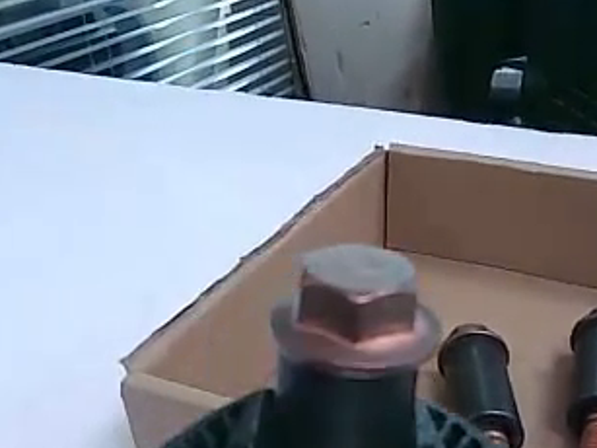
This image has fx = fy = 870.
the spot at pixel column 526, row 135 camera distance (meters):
0.44
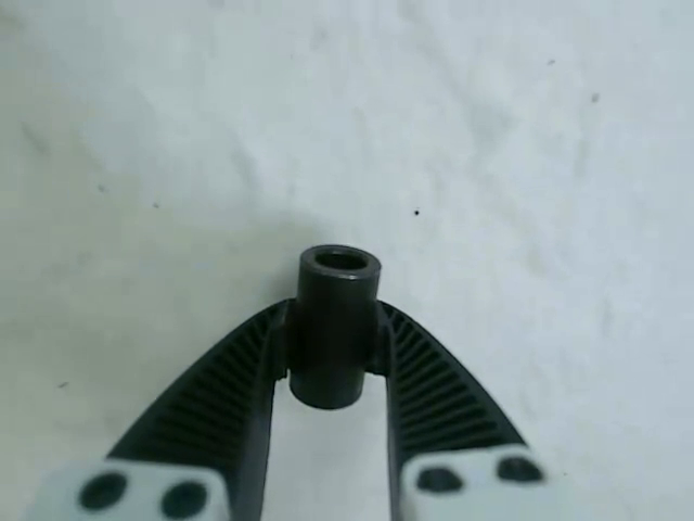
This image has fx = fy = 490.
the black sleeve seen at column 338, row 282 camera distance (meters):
0.11
